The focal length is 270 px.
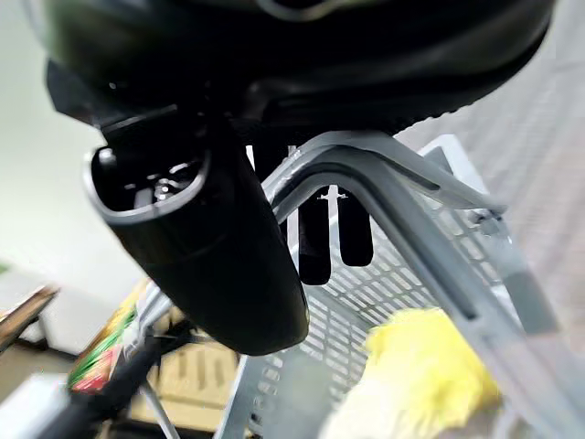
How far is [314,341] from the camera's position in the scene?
0.382 meters

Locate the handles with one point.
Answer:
[393,183]

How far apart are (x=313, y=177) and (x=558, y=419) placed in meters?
0.105

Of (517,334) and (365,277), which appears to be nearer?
(517,334)

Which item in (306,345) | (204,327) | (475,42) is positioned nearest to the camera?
(475,42)

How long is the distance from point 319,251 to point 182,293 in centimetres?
8.3

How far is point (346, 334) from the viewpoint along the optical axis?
40.5 centimetres

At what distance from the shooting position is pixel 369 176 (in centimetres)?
7.7

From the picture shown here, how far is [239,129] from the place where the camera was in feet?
0.213

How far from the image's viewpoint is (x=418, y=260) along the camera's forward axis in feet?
0.258

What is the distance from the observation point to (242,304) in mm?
69

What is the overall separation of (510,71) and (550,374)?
88 mm

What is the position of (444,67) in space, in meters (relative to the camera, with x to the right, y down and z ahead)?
(0.029, -0.031, 0.054)

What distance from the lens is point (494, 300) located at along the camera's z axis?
84 mm

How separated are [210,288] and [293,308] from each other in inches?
1.06

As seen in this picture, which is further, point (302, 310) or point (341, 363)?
point (341, 363)

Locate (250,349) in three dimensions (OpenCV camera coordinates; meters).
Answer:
(-0.013, 0.037, 0.084)

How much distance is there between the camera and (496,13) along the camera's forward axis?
0.157ft
